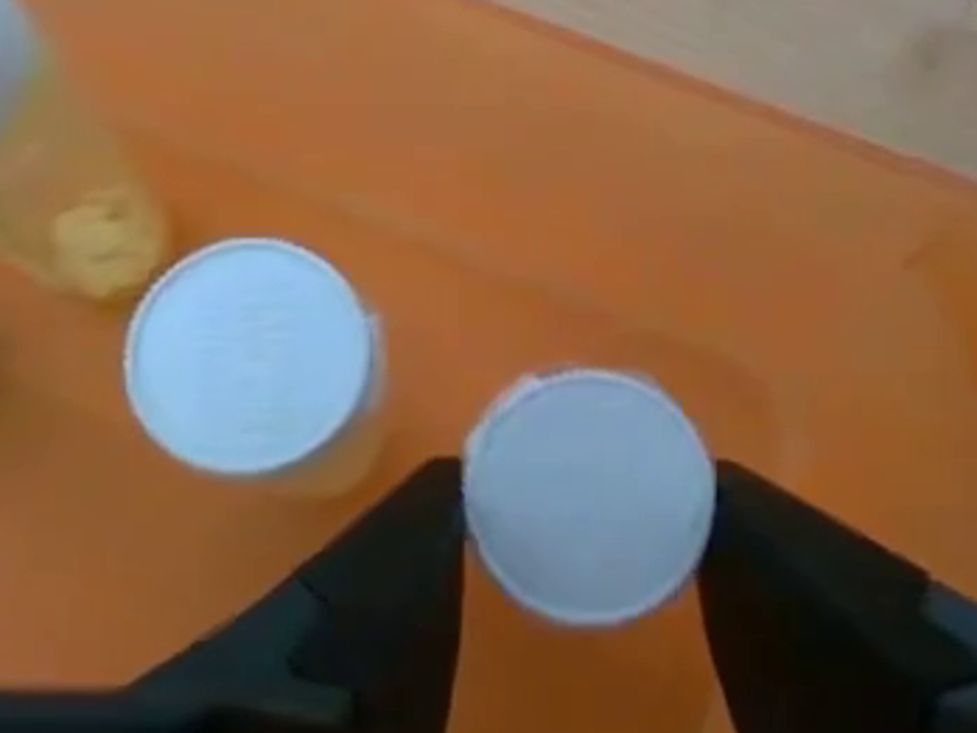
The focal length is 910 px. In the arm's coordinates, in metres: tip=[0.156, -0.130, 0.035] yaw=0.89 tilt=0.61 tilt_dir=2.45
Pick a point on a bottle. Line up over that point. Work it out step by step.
Bottle: pixel (586, 496)
Going straight down, the gripper lands at: (585, 495)
Offset right in the image ≈ -0.002 m
Offset up in the image ≈ -0.001 m
Image right, in the arm's axes = (cos(yaw), sin(yaw)) = (cos(0.89), sin(0.89)) = (0.629, 0.777)
Image up, in the arm's axes = (-sin(yaw), cos(yaw)) = (-0.777, 0.629)
Move = offset right × image right + offset up × image up = -0.002 × (0.629, 0.777) + (-0.001) × (-0.777, 0.629) = (0.000, -0.002) m
New position = tip + move = (0.156, -0.130) + (0.000, -0.002) = (0.156, -0.132) m
Length of the move = √(0.000² + (-0.002)²) = 0.002 m
Already lined up (within 0.02 m)? 0.002 < 0.02, so yes
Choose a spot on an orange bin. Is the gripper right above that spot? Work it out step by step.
Orange bin: pixel (785, 255)
Going straight down, the gripper lands at: (585, 495)
Offset right in the image ≈ 0.041 m
Offset up in the image ≈ 0.046 m
Image right, in the arm's axes = (cos(yaw), sin(yaw)) = (cos(0.89), sin(0.89)) = (0.629, 0.777)
Image up, in the arm's axes = (-sin(yaw), cos(yaw)) = (-0.777, 0.629)
Move = offset right × image right + offset up × image up = 0.041 × (0.629, 0.777) + 0.046 × (-0.777, 0.629) = (-0.010, 0.061) m
New position = tip + move = (0.156, -0.130) + (-0.010, 0.061) = (0.146, -0.069) m
Length of the move = √((-0.010)² + 0.061²) = 0.062 m
Lined up (within 0.02 m)? 0.062 ≥ 0.02, so no
